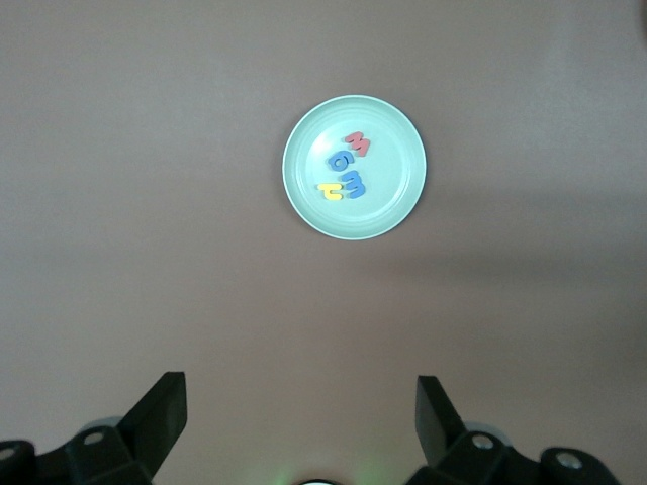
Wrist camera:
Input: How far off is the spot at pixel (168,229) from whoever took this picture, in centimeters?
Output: Looks like 60.5 cm.
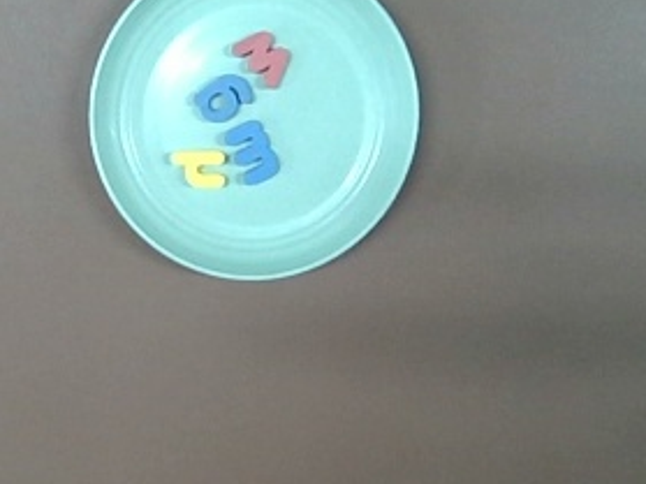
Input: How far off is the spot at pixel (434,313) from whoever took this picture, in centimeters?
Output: Looks like 60.8 cm.
